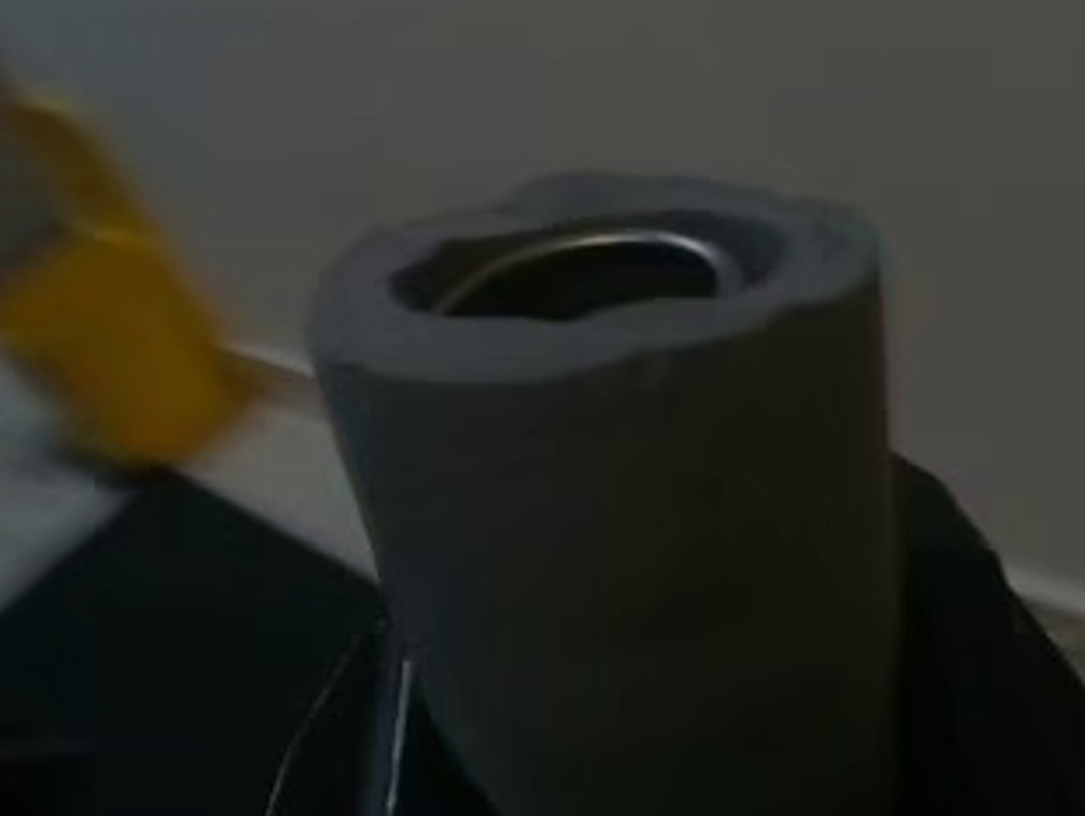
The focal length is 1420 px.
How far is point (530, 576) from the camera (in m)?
0.06
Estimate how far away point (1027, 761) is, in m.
0.06
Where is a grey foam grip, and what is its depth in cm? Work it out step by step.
Position in the image: (624, 502)
Edge pixels: (386, 588), (899, 552)
Size in pixels = sqrt((899 - 386)**2 + (588 - 552)**2) = 514 px
True size ~ 2.3 cm
Depth = focal length * true size / size in pixels = 1420 * 2.3 / 514 = 6.4 cm
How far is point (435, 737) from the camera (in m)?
0.06
